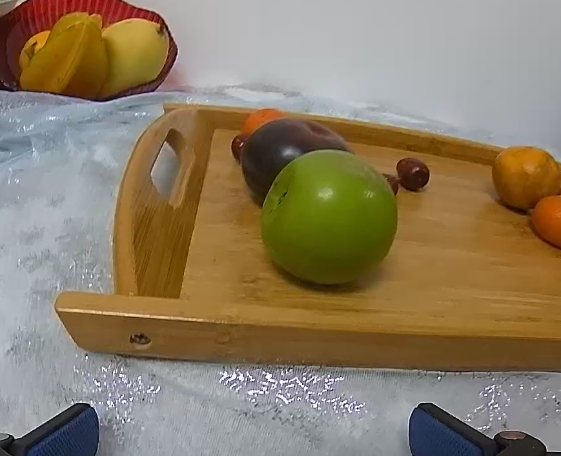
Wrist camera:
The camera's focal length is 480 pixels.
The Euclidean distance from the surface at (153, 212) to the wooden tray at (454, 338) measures 5.6 inches.
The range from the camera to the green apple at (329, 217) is 7.5 inches.
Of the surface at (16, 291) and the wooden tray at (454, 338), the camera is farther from the surface at (16, 291).
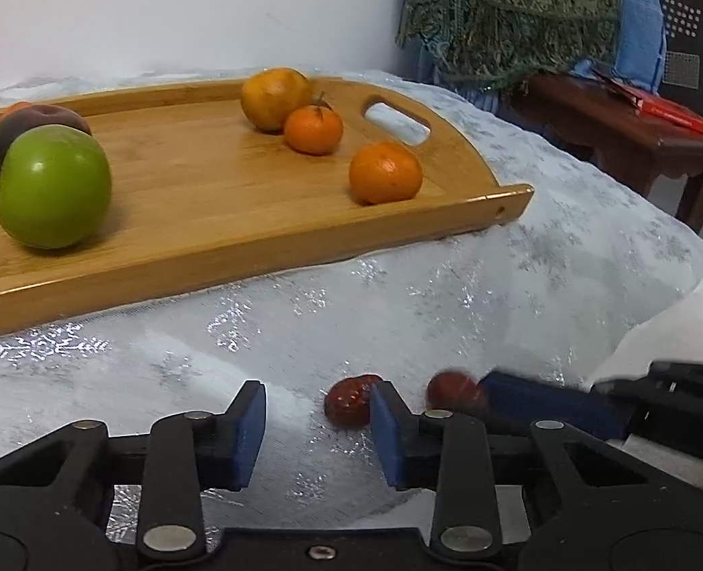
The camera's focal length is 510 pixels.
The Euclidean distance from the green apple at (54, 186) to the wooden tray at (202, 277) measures 3.1 inches.
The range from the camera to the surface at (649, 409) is 5.8 inches.
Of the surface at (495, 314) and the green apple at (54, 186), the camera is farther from the surface at (495, 314).
